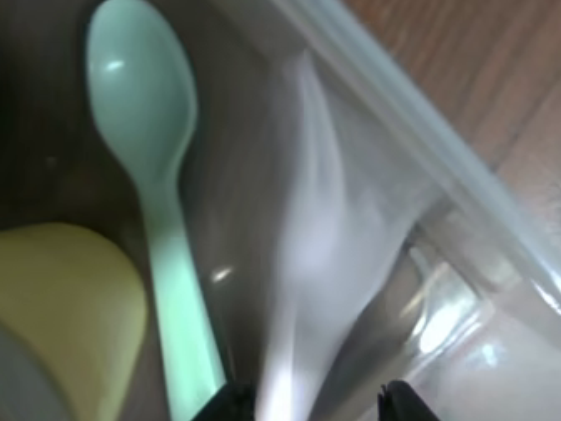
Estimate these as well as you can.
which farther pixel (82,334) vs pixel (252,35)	Pixel (252,35)
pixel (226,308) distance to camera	190 mm
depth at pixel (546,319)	188 mm
